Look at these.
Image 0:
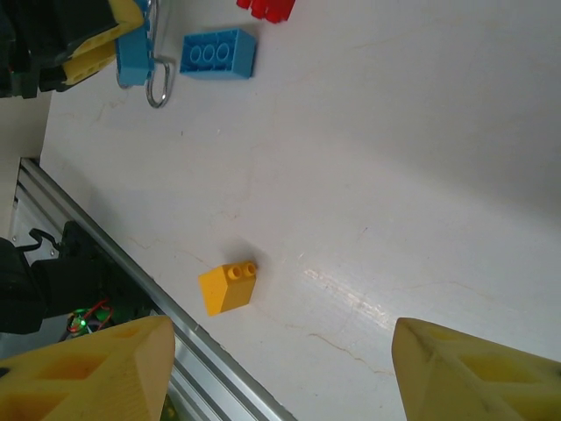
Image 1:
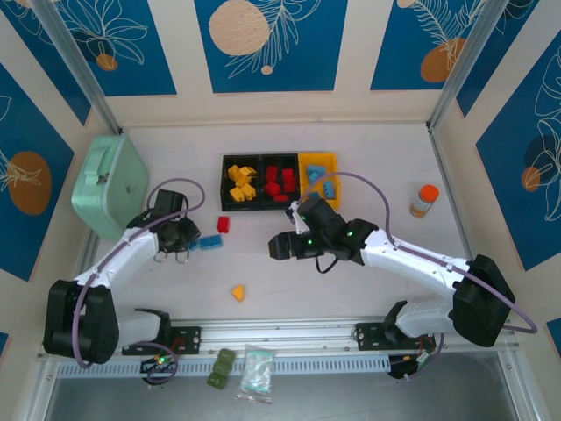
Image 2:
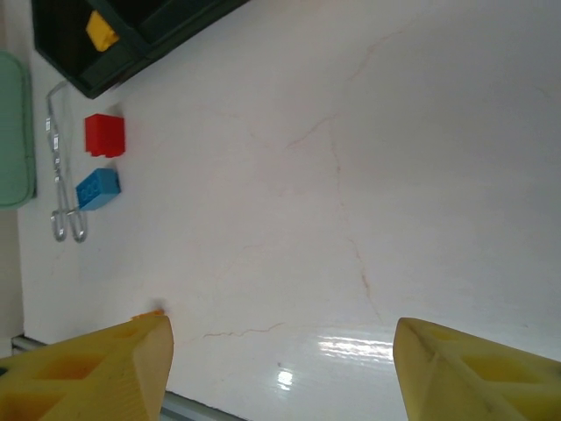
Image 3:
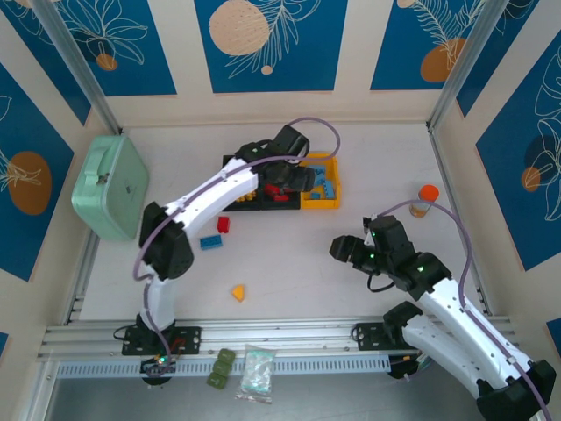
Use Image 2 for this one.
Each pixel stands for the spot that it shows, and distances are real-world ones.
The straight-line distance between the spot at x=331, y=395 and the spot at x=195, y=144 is 233 millimeters.
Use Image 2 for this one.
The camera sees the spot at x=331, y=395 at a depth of 235 millimeters.
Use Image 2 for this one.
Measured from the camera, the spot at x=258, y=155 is 268 millimeters away.
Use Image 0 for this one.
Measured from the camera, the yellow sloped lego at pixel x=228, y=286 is 244 millimeters away.
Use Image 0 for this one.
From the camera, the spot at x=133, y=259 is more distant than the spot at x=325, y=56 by 141 millimeters.
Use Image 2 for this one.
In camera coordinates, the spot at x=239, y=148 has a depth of 281 millimeters.
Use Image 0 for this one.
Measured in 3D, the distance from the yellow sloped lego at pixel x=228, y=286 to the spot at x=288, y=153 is 104 millimeters.
